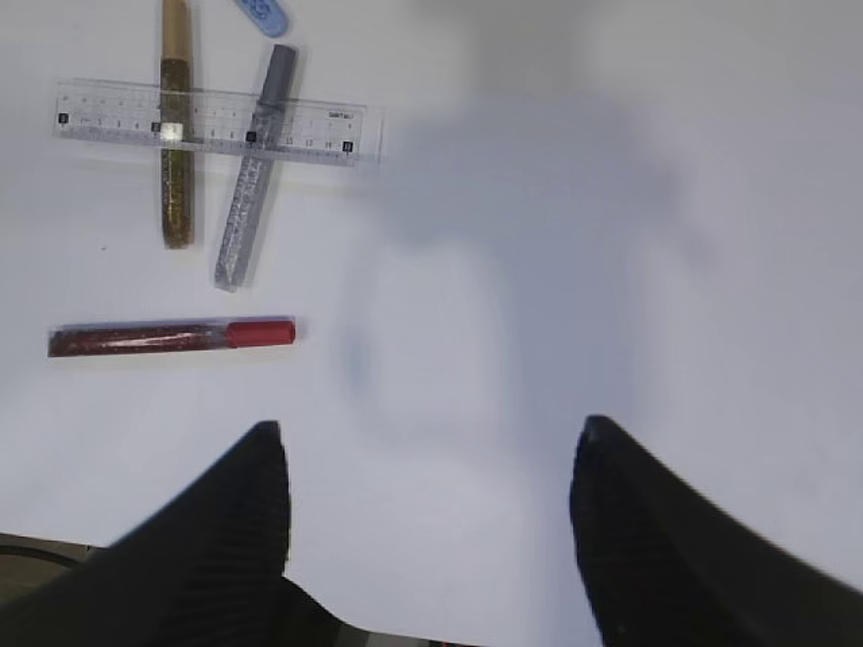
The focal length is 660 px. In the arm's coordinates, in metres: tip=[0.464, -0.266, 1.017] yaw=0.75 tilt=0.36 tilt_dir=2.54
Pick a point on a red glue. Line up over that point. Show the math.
Red glue: pixel (167, 337)
Spot straight below the gripper: (454, 312)
Offset right in the image ≈ -0.150 m
Offset up in the image ≈ -0.012 m
Image right, in the arm's axes = (cos(yaw), sin(yaw)) = (cos(0.75), sin(0.75)) = (0.732, 0.682)
Image up, in the arm's axes = (-sin(yaw), cos(yaw)) = (-0.682, 0.732)
Move = offset right × image right + offset up × image up = -0.150 × (0.732, 0.682) + (-0.012) × (-0.682, 0.732) = (-0.102, -0.111) m
Goal = tip + move = (0.464, -0.266) + (-0.102, -0.111) = (0.362, -0.377) m
Distance to move = √((-0.102)² + (-0.111)²) = 0.151 m
Lined up already (within 0.02 m)? 0.151 ≥ 0.02, so no
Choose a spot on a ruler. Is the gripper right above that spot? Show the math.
Ruler: pixel (216, 126)
Spot straight below the gripper: (454, 312)
Offset right in the image ≈ -0.127 m
Offset up in the image ≈ 0.100 m
Image right, in the arm's axes = (cos(yaw), sin(yaw)) = (cos(0.75), sin(0.75)) = (0.732, 0.682)
Image up, in the arm's axes = (-sin(yaw), cos(yaw)) = (-0.682, 0.732)
Move = offset right × image right + offset up × image up = -0.127 × (0.732, 0.682) + 0.100 × (-0.682, 0.732) = (-0.161, -0.013) m
Goal = tip + move = (0.464, -0.266) + (-0.161, -0.013) = (0.303, -0.279) m
Distance to move = √((-0.161)² + (-0.013)²) = 0.162 m
Lined up (within 0.02 m)? 0.162 ≥ 0.02, so no
